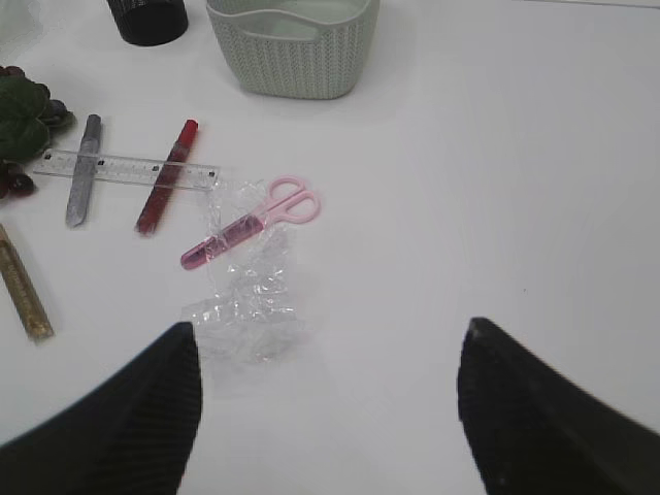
Which object has the greater depth, pixel (231, 344) or pixel (122, 443)? Reply in plain English. Pixel (231, 344).
Give an estimate of the distance between pixel (354, 450) and pixel (15, 210). Reply in plain English. I'd say 0.343 meters.
How far from pixel (122, 443) is pixel (54, 23)? Reply in plain English. Estimated: 0.674 meters.
Is pixel (354, 450) more distant from the camera than 0.1 meters? (yes/no) Yes
Looking at this photo, what's the depth of pixel (17, 50)? Reply in plain English. Pixel (17, 50) sits about 0.579 meters away.
Estimate how far from the lens pixel (54, 23) is. Reply in plain English. The depth is 0.611 meters.
